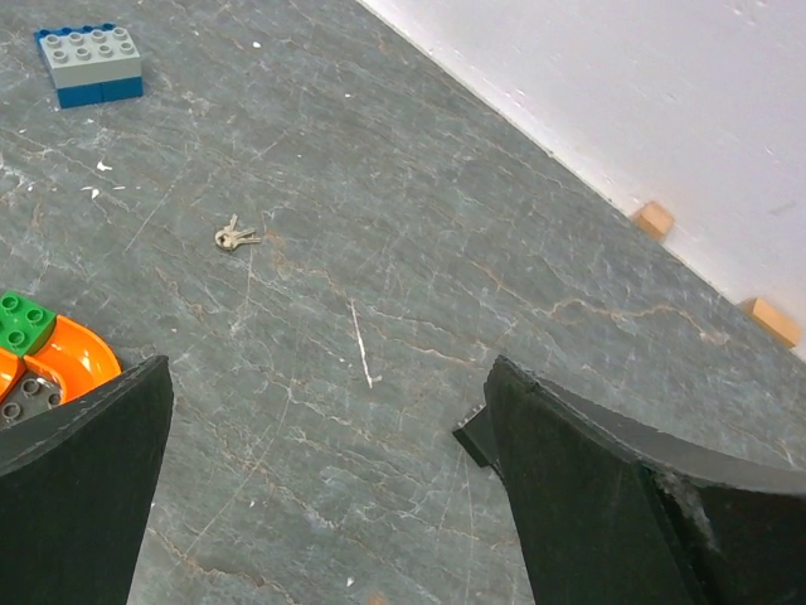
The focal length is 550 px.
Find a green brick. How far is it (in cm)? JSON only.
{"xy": [17, 324], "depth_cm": 30.5}
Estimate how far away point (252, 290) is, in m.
0.388
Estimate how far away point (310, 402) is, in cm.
36.1
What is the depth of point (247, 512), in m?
0.319
